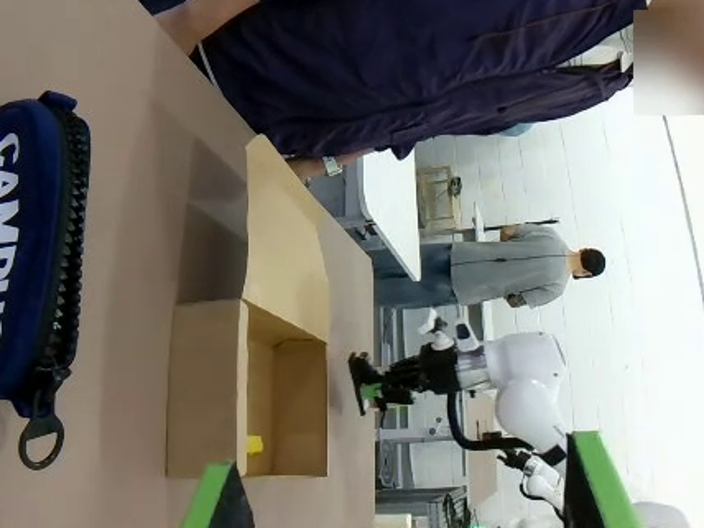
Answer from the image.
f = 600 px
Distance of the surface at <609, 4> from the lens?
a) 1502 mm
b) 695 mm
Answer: b
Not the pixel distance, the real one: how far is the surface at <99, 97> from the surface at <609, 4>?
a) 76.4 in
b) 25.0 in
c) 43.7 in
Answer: b
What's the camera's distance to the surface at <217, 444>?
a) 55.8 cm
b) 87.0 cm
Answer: a
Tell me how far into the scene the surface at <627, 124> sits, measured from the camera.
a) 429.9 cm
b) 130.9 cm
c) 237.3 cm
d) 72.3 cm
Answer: a
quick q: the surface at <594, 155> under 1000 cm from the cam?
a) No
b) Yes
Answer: b
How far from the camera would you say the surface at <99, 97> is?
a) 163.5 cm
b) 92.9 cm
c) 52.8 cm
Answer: c
